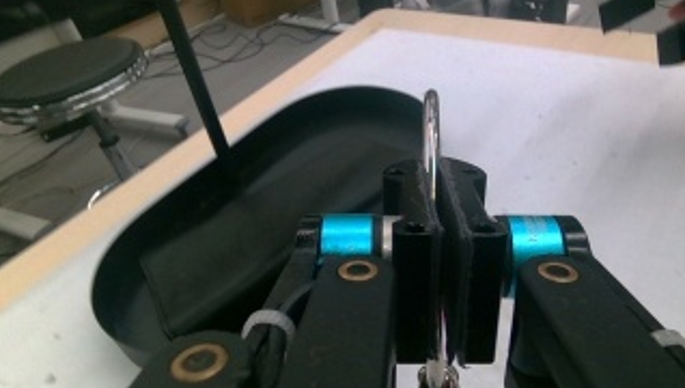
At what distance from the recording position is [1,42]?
0.236 m

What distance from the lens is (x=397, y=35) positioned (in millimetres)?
601

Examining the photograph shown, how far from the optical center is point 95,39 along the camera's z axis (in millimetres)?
1151

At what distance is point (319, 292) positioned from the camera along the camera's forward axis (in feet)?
0.230

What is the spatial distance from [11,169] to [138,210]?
5.753 feet

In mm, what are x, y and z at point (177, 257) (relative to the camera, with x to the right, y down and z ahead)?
(-108, 42, 322)

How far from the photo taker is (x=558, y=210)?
0.321 m

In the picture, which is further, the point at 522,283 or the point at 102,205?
the point at 102,205

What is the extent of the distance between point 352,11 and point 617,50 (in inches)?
78.44

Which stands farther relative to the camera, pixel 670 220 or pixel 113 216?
pixel 113 216

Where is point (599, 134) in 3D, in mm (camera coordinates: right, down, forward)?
(218, -50, 375)

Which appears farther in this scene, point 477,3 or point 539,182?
point 477,3

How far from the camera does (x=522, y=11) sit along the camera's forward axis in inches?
71.89

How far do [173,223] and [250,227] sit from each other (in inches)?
3.41

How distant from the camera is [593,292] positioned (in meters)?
0.065

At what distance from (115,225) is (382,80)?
29.6 centimetres

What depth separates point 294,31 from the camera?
2.439 meters

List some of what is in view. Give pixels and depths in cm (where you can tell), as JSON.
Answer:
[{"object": "cloth", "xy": [212, 274], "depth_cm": 29.3}, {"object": "ring", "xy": [431, 134]}, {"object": "tray", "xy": [253, 225], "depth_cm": 32.2}]
